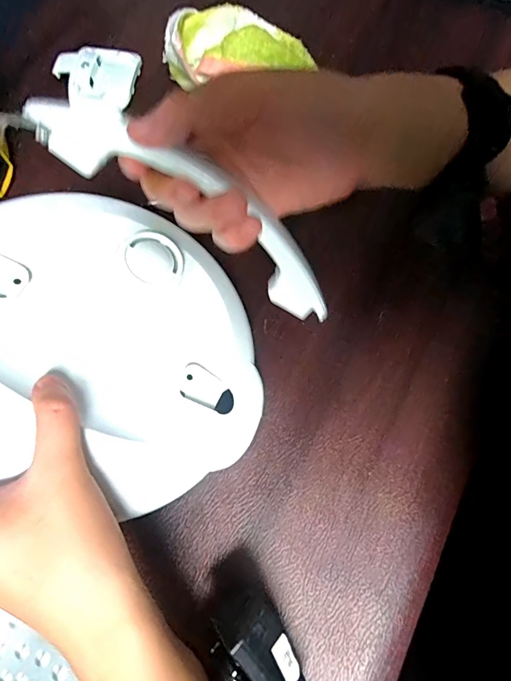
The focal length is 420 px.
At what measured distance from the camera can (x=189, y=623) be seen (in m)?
0.257

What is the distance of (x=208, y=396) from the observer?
0.271 metres

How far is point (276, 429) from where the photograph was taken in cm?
30.2

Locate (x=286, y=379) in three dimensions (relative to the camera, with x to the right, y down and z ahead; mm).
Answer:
(23, 29, 311)

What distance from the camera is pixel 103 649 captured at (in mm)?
172

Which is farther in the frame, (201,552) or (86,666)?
(201,552)

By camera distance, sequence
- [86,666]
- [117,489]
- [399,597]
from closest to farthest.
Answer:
[86,666], [117,489], [399,597]

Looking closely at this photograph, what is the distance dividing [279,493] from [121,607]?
0.131 meters

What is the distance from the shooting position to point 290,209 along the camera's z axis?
0.227m

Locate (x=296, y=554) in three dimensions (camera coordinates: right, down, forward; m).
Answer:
(0.027, 0.141, 0.275)

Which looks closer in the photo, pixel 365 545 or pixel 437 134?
pixel 437 134

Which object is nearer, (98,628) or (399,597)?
(98,628)

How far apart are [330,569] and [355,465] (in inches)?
2.68

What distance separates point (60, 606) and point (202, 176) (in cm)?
19.6

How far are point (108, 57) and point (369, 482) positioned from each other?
0.473 m

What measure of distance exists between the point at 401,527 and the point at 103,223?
27.7 cm

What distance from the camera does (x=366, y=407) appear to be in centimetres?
30.7

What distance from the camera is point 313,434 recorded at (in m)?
0.300

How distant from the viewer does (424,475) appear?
28.9cm

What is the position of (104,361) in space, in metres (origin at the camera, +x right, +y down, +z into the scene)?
(-0.089, 0.013, 0.246)

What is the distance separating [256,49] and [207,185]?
23.5 centimetres

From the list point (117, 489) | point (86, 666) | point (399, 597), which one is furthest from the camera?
point (399, 597)

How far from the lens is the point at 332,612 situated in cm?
26.2
